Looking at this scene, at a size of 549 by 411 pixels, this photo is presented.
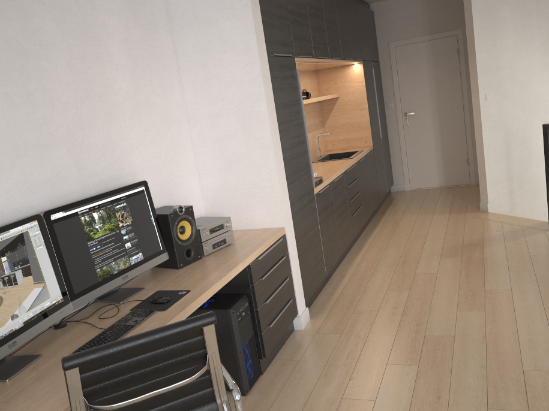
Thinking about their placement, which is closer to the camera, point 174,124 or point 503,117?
point 174,124

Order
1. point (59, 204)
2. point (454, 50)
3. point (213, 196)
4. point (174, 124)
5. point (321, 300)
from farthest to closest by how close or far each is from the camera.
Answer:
point (454, 50)
point (321, 300)
point (213, 196)
point (174, 124)
point (59, 204)

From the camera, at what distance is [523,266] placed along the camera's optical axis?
14.0 ft

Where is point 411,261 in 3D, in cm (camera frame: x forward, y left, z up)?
(480, -123, -50)

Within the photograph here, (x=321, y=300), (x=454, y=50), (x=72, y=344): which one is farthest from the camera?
(x=454, y=50)

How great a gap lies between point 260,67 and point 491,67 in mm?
3450

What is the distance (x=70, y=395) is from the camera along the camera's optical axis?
1.56m

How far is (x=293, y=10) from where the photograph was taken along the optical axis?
4121 mm

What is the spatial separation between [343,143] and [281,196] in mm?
3361

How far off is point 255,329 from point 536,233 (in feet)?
10.5

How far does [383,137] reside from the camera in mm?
7356

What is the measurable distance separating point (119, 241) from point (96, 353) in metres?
1.23

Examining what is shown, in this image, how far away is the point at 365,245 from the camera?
5467 millimetres

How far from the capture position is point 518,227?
5.29 meters

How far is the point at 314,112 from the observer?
6485 millimetres

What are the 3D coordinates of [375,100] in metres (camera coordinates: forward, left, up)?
(7.03, -1.33, 1.39)

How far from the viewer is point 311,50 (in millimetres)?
4490

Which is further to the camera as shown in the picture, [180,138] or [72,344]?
[180,138]

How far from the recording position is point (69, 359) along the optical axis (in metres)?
1.49

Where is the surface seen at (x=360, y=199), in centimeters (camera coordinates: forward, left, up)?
(578, -93, 7)

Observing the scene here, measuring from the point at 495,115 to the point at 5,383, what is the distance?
5468 millimetres

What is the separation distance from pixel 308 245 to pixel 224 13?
1.76 metres

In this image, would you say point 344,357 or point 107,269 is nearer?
point 107,269
